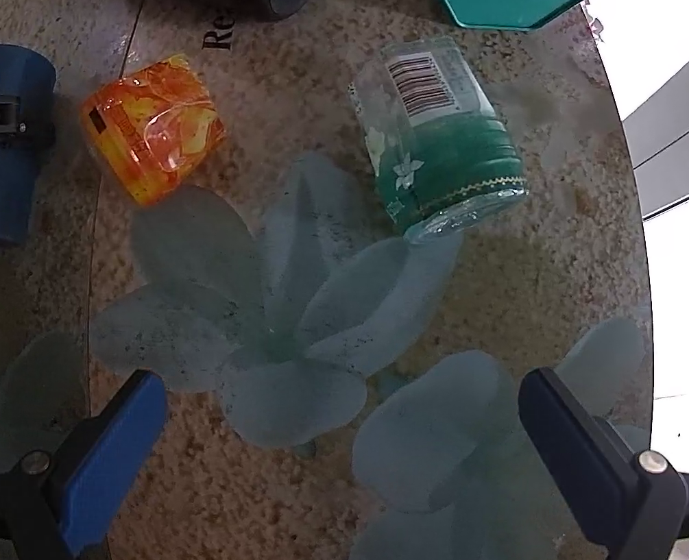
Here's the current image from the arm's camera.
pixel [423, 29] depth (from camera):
22.6 centimeters
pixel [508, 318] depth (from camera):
20.5 centimeters
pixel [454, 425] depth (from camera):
19.8 centimeters
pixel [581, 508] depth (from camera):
7.2 centimeters
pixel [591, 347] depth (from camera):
20.2 centimeters
